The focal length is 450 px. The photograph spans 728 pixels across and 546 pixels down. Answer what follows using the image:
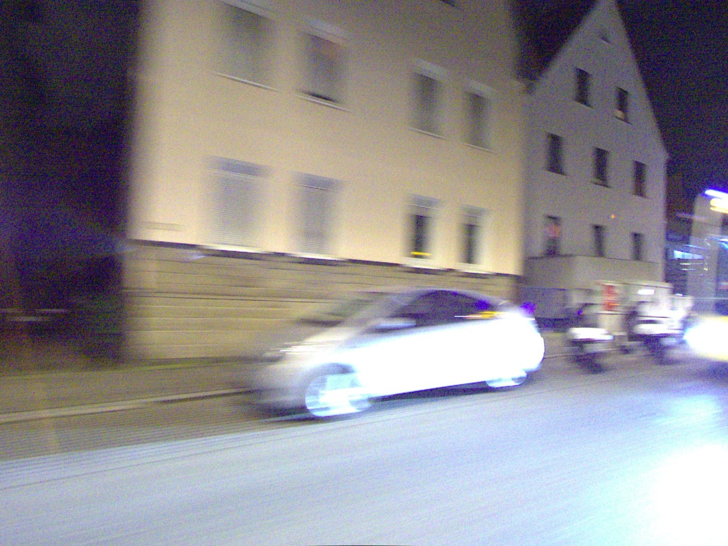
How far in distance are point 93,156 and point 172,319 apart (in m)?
19.0

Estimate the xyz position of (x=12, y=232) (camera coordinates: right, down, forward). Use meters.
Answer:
(-11.76, -1.30, 14.98)

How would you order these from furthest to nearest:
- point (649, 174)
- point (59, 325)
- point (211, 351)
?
point (649, 174) → point (59, 325) → point (211, 351)

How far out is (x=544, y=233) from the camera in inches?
683

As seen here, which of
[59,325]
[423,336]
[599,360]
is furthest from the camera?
[59,325]

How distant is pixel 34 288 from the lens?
13298 mm

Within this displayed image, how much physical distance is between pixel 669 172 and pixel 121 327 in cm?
5476

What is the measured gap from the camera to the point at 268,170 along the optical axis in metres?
8.58

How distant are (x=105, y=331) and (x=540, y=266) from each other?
13.3 meters

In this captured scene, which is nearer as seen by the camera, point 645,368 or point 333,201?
point 645,368

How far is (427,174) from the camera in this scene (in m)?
10.6

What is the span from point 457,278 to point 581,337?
392 cm

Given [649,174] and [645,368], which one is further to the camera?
[649,174]

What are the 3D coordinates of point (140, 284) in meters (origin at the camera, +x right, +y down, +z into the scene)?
(-3.89, 0.19, 7.78)

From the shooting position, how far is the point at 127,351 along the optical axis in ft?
25.3

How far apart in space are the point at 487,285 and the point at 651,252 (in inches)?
531

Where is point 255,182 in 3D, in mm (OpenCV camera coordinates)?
(-2119, -1706, 8792)

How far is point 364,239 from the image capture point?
968 centimetres

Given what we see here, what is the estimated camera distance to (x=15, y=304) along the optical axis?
10.7m

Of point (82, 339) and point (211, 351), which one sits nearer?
point (211, 351)

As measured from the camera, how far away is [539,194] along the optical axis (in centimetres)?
1667

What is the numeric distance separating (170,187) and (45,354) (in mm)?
3808

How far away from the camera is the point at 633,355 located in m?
9.41
